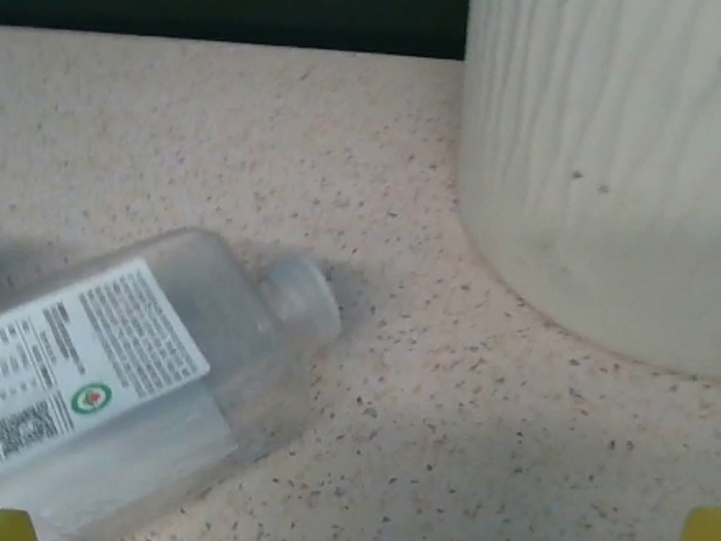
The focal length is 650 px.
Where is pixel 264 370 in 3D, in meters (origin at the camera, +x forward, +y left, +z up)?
(0.219, 0.033, -0.035)

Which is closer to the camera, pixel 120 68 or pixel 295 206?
pixel 295 206

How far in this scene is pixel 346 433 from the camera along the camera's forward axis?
0.814ft

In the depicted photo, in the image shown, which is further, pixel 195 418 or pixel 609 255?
pixel 609 255

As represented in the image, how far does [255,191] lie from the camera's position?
34.6cm

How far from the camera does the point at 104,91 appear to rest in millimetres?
409

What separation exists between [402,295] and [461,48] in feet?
0.773

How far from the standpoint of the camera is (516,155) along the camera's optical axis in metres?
0.254

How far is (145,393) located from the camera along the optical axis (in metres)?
0.197

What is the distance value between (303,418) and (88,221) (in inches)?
6.38

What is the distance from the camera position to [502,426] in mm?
252

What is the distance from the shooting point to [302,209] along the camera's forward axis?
33.6 centimetres

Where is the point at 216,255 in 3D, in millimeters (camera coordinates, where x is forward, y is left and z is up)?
(238, 53, 5)

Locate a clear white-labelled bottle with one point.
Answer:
(97,395)

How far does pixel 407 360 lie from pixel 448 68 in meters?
0.240

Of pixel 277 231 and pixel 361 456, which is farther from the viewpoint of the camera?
pixel 277 231

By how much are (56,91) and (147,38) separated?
0.081 meters

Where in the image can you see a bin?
(674,148)

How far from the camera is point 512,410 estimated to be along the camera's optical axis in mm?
257
